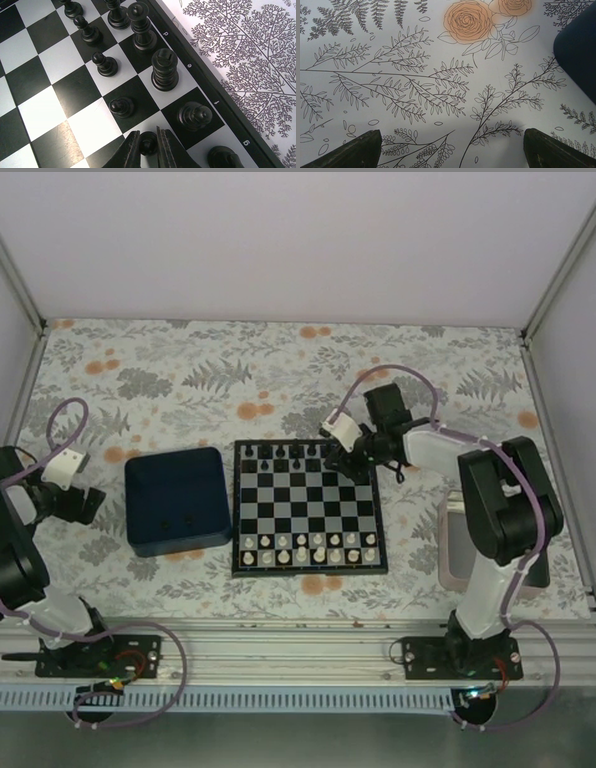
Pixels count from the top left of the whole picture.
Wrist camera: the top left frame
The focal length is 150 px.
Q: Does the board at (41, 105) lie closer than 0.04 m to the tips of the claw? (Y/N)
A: N
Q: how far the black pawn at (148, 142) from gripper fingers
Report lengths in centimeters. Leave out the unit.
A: 0.4
